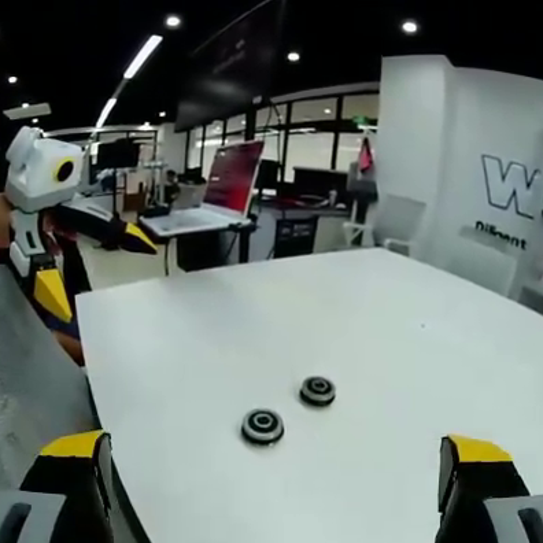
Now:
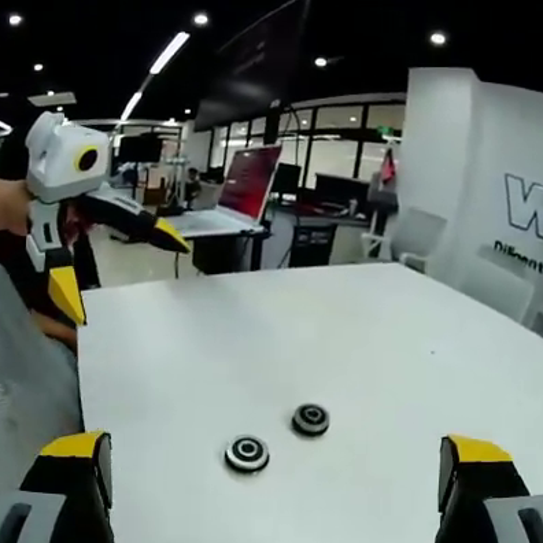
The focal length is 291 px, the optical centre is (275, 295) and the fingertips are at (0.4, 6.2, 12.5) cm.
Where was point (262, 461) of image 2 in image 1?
[277, 432]
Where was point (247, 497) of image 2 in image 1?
[265, 470]
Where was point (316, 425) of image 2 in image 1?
[323, 395]
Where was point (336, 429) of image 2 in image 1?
[342, 399]
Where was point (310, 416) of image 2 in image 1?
[317, 387]
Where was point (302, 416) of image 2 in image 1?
[309, 388]
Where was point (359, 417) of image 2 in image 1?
[363, 388]
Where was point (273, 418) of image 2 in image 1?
[282, 392]
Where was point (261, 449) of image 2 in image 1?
[275, 420]
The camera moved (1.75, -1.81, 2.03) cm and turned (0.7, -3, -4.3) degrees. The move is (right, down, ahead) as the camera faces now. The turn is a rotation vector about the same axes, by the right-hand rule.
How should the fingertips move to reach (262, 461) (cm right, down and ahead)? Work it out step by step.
In image 1: (277, 432)
Lens distortion: too large to triangulate
Estimated depth ~ 24.8 cm
Right of the camera ~ -1.3 cm
Down from the camera ~ 16.1 cm
Offset = (right, down, depth) - fingertips = (-1.3, 16.1, 24.8) - (0.4, 6.2, 12.5) = (-1.7, 9.9, 12.3) cm
If I closed now, would that point be between the fingertips? no
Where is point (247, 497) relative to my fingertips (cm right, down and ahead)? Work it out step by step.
In image 1: (265, 470)
Lens distortion: too large to triangulate
Estimated depth ~ 22.1 cm
Right of the camera ~ -2.6 cm
Down from the camera ~ 18.6 cm
Offset = (right, down, depth) - fingertips = (-2.6, 18.6, 22.1) - (0.4, 6.2, 12.5) = (-3.0, 12.4, 9.6) cm
If I closed now, would that point be between the fingertips? no
